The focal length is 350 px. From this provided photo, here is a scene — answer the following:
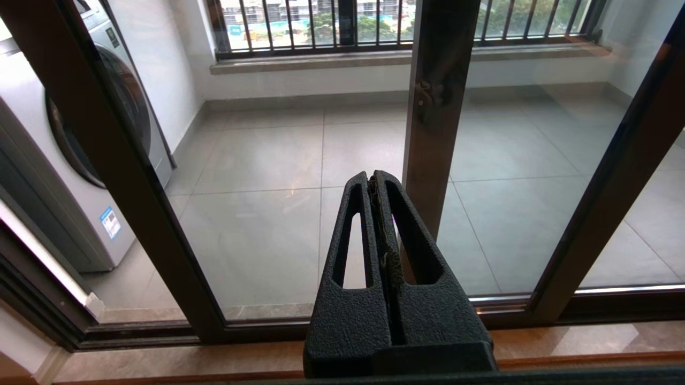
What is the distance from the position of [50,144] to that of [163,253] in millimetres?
513

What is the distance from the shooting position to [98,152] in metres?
0.576

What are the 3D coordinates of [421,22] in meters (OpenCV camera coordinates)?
(0.102, -0.228, 0.454)

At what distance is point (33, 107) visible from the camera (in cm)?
88.1

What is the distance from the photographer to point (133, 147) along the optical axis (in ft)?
1.908

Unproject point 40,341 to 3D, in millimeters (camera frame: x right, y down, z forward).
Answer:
(-824, 397, 922)

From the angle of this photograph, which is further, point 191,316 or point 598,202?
point 191,316

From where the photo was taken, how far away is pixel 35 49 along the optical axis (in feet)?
1.523

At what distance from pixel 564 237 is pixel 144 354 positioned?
1149 millimetres

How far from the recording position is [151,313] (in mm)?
1135

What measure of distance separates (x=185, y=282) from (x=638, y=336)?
128.8 cm

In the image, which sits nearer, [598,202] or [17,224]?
[598,202]

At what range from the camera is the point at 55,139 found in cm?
94.4

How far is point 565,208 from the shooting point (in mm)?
665

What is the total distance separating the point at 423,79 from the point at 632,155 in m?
0.361

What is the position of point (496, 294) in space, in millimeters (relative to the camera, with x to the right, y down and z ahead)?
(391, 258, 886)

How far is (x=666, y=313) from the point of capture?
104.3 cm

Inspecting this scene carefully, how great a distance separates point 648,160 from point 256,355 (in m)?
1.009

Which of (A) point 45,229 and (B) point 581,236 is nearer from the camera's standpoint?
(B) point 581,236

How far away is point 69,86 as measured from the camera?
1.640 ft

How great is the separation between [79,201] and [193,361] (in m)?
0.597
